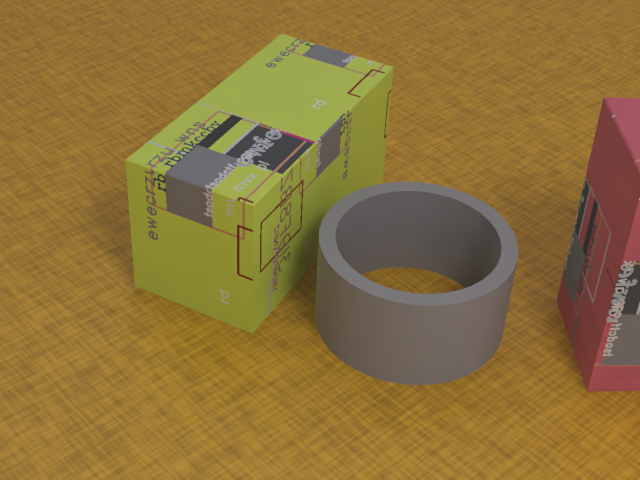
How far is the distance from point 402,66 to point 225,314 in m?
0.27

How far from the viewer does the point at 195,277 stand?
52.7 cm

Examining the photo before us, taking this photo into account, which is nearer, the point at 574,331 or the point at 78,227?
the point at 574,331

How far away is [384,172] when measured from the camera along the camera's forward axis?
2.100 feet

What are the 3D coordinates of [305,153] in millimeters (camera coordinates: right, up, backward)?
(-7, 40, -516)

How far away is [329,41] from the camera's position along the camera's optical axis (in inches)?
29.89

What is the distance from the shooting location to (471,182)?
63.6cm

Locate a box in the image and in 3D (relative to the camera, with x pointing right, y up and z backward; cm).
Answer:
(255,178), at (-2.9, 2.7, -49.8)

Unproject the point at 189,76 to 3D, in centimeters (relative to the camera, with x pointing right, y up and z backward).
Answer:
(-8.3, 10.4, -71.5)

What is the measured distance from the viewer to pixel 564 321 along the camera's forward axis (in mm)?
544

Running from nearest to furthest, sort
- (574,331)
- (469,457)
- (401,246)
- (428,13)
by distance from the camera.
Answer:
(469,457) → (574,331) → (401,246) → (428,13)

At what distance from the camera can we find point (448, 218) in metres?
0.55

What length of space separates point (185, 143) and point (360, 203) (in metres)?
0.09

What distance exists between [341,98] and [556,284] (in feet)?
0.47

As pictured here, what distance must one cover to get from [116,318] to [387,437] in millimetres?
144

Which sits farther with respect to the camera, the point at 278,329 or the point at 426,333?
the point at 278,329

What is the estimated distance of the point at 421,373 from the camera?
504mm

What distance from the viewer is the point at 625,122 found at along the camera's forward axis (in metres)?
0.47
